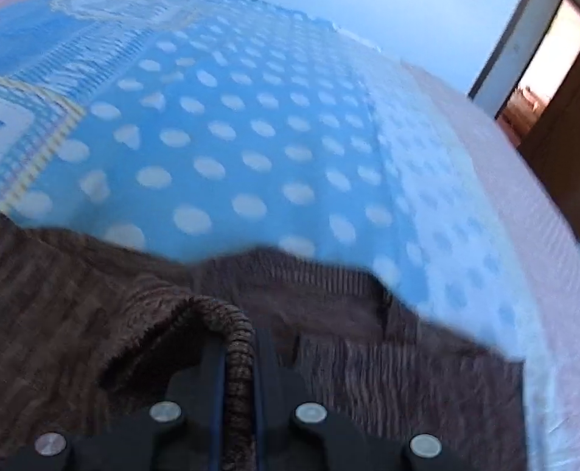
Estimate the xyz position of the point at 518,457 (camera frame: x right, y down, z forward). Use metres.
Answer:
(0.206, 0.185, 0.234)

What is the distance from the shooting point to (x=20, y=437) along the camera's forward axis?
132 millimetres

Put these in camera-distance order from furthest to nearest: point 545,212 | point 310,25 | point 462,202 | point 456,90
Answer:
1. point 456,90
2. point 310,25
3. point 545,212
4. point 462,202

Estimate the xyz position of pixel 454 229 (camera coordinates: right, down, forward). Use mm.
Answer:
(207, -9, 435)

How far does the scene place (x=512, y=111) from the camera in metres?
3.94

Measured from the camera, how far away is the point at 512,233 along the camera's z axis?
52.3 centimetres

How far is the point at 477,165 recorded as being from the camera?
2.157ft

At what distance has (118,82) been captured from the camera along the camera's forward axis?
0.39 m

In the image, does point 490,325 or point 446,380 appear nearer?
point 446,380

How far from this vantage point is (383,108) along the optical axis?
2.070 feet

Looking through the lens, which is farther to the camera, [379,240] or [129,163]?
[379,240]

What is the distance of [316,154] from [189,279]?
0.24m

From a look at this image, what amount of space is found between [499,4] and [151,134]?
227.8cm

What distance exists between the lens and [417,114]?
70.7 cm

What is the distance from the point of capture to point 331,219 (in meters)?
0.35

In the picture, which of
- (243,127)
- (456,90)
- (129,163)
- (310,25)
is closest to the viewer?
(129,163)

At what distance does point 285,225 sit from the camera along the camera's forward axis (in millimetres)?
326

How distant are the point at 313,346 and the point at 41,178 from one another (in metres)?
0.25

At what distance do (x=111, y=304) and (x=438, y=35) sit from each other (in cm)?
223.8

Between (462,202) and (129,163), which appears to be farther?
(462,202)

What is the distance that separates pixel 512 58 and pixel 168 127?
4.26 meters

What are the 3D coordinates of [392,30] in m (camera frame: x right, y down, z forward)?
(0.615, -1.145, 1.823)

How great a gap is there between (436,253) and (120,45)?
1.677 feet
